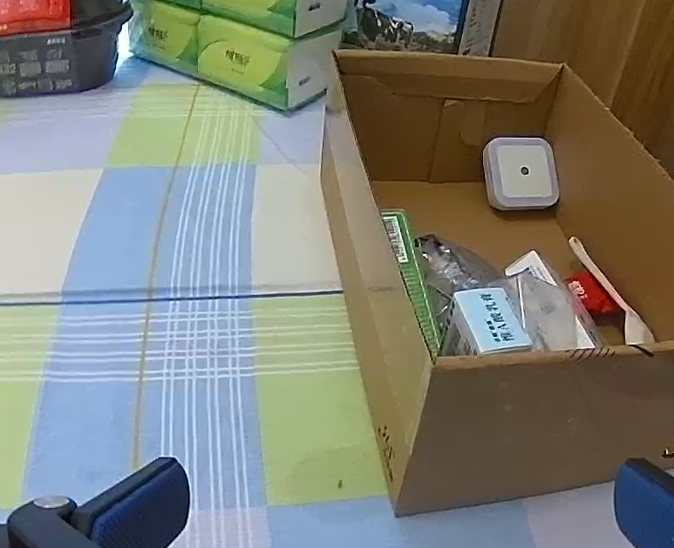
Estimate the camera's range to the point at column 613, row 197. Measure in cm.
49.9 cm
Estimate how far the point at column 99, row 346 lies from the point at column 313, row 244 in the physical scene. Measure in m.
0.201 m
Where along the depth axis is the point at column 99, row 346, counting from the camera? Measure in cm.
44.9 cm
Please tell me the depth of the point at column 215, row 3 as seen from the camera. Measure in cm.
67.9 cm
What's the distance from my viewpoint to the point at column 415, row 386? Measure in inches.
11.6 in
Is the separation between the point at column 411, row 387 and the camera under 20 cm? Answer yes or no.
no
